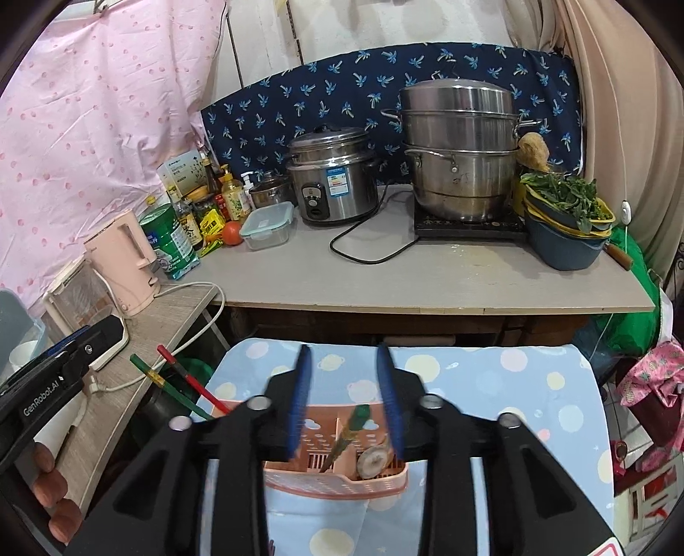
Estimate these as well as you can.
How far is the spot at pixel column 523, row 323 from where the picture was taken? Roughly is fine. Say it as you would aloud. fifty-seven centimetres
I'd like the distance from the camera to the spot at pixel column 255, row 343. Roughly is fine. Say it as you would aloud. fifty centimetres
Please tell me the depth of the spot at pixel column 519, row 297 as seen from the camera. Roughly is fine. Say it as you would aloud. forty-one centimetres
What's the range from the camera to the green-handled utensil @ column 349, row 432? Roughly is fine. Say it as you would aloud. twelve centimetres
The spot at pixel column 196, row 258 or the spot at pixel column 482, row 221: which one is nearer the camera? the spot at pixel column 482, row 221
